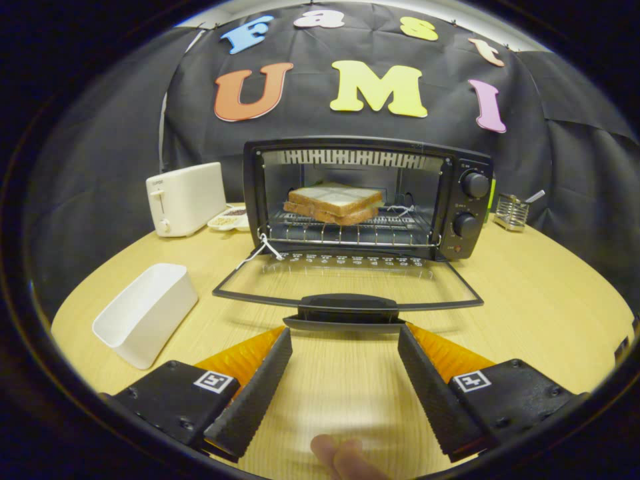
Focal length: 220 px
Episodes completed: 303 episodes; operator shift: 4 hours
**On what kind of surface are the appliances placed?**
The appliances are placed on a light wood-coloured table.

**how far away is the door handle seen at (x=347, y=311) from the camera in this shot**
approximately 14.9 centimetres

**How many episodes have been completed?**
A total of 303 episodes have been completed.

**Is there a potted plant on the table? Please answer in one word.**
No

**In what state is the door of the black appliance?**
The door of the black appliance is open.

